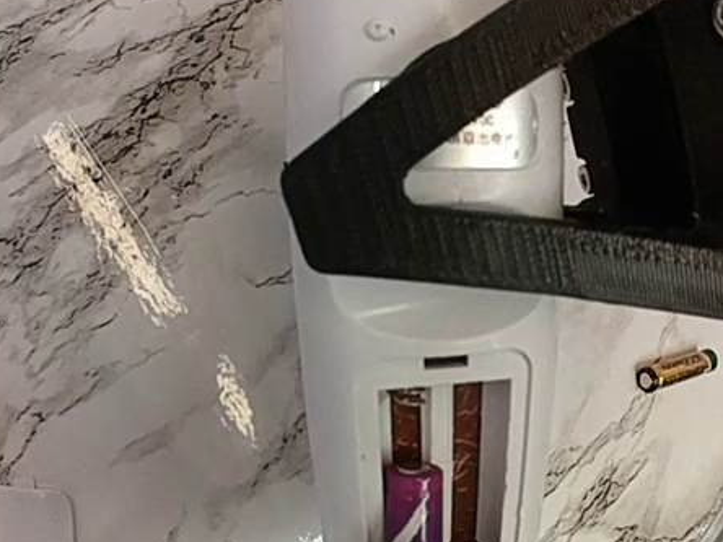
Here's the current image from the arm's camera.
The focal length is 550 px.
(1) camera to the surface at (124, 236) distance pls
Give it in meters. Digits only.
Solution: 0.14
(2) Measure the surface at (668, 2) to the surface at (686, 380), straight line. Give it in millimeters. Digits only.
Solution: 184
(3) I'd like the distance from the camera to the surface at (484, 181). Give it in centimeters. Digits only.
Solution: 7
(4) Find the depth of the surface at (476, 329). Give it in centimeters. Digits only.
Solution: 8
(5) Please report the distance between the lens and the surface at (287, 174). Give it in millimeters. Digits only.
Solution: 70
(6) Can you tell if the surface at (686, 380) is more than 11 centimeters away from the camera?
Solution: yes
